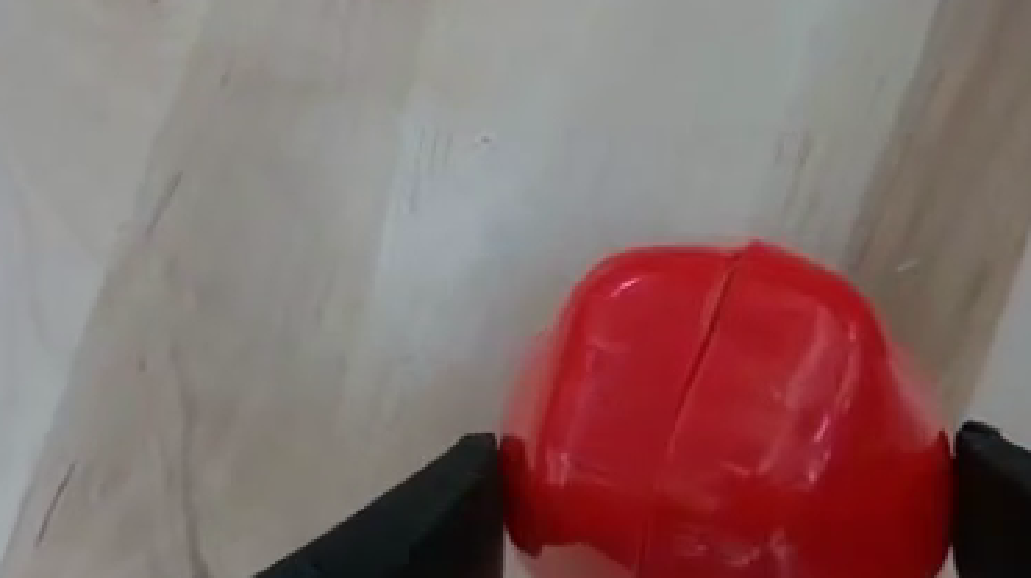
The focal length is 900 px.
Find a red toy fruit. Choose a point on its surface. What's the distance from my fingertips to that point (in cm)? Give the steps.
Where the fingertips would meet: pixel (723, 475), depth ≈ 11.0 cm
Red toy fruit: pixel (732, 515), depth ≈ 8.3 cm
Forward = object depth − fingertip depth = 8.3 − 11.0 = -2.7 cm
Right of the fingertips ≈ -0.2 cm
Down from the fingertips ≈ -0.1 cm
Distance = √(forward² + right² + down²) = √((-2.7)² + (-0.2)² + (-0.1)²) = 2.7 cm
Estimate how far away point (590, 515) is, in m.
0.085
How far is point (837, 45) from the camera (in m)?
0.141
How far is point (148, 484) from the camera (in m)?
0.133
